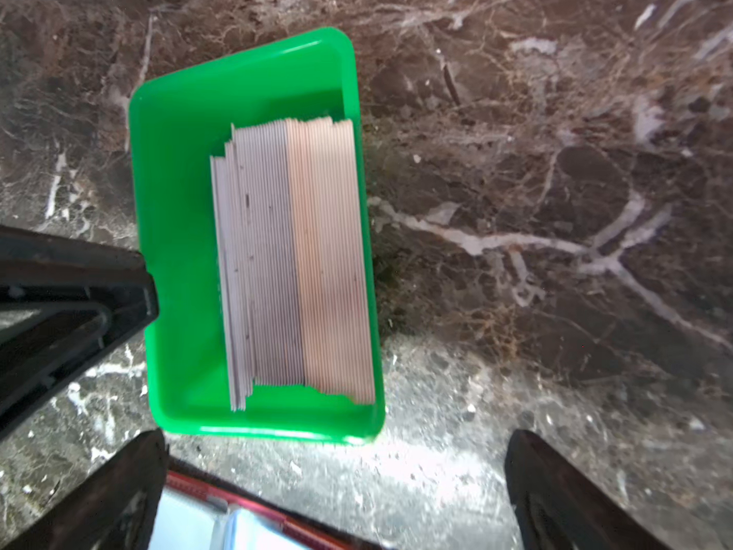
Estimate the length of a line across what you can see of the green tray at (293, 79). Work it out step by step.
Actual size ≈ 13.0 cm
Edges: (237, 54), (270, 436)
Size in pixels = √((270 - 237)² + (436 - 54)²) = 383 px
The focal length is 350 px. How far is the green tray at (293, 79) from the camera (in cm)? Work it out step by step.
Distance from the camera = focal length · actual size / size in pixels = 350 · 13.0 / 383 = 11.9 cm
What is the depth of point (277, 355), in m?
0.118
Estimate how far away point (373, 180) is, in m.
0.153
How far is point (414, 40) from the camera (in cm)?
14.8
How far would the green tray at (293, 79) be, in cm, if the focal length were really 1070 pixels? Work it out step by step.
Distance from the camera = focal length · actual size / size in pixels = 1070 · 13.0 / 383 = 36.3 cm
